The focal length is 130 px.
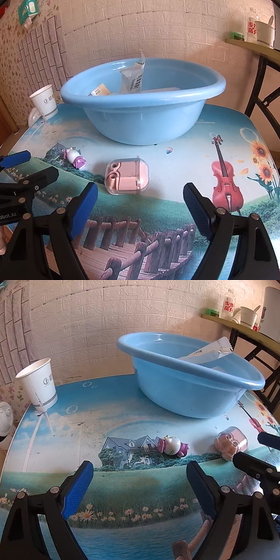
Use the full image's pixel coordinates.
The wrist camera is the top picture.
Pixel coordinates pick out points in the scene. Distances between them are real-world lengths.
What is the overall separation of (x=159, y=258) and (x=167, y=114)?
14.5 centimetres

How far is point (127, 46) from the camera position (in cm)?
55.4

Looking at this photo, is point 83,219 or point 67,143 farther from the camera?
point 67,143

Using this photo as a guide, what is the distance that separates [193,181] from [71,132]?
9.22 inches

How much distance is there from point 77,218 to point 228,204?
0.509 feet

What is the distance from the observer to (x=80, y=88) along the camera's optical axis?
0.204 meters

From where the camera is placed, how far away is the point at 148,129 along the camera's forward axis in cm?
15.2

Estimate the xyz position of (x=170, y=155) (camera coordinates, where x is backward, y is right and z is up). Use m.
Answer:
(-0.177, 0.043, -0.022)

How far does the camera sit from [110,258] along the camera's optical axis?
8.6cm

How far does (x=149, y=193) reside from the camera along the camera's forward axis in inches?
5.48

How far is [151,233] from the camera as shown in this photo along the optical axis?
10.5 centimetres

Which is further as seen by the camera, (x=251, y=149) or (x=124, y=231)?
(x=251, y=149)

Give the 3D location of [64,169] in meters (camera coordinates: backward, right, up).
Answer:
(-0.172, -0.113, -0.043)

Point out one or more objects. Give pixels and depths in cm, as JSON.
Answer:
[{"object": "pink earbud case", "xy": [127, 176], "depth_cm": 12.7}, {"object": "blue basin", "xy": [140, 120], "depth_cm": 13.8}]

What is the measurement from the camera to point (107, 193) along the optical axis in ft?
0.466

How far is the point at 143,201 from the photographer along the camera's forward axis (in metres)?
0.133

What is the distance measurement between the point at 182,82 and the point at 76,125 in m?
0.243
